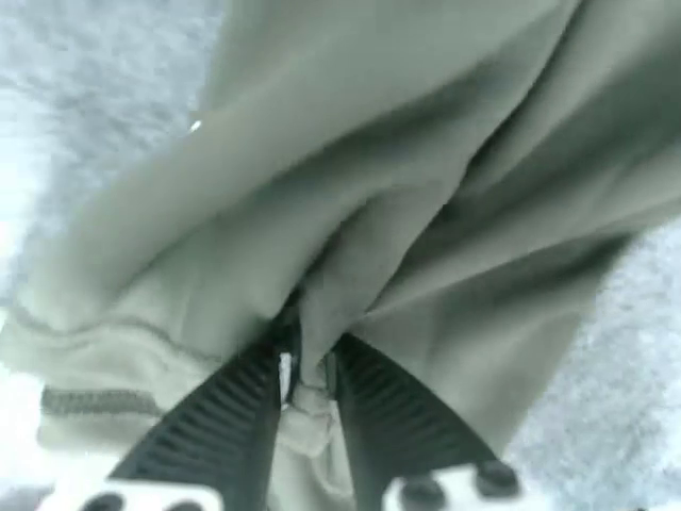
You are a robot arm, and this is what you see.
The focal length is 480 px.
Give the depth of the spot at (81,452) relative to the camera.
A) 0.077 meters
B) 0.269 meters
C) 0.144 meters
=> C)
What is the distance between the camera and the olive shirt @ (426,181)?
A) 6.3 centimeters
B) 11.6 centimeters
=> B)
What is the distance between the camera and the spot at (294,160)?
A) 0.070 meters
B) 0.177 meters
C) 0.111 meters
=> C)
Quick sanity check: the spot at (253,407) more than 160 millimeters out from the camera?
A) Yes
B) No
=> B)
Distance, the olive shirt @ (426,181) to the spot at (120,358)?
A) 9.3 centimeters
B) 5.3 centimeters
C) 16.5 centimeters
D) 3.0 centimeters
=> A)
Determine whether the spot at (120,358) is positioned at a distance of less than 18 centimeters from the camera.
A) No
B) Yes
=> B)
